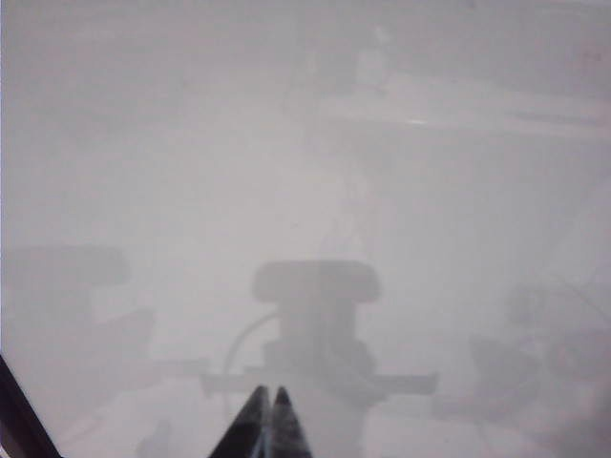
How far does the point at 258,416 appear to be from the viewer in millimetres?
86

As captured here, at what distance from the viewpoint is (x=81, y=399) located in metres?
0.300

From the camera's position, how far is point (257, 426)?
8.3cm
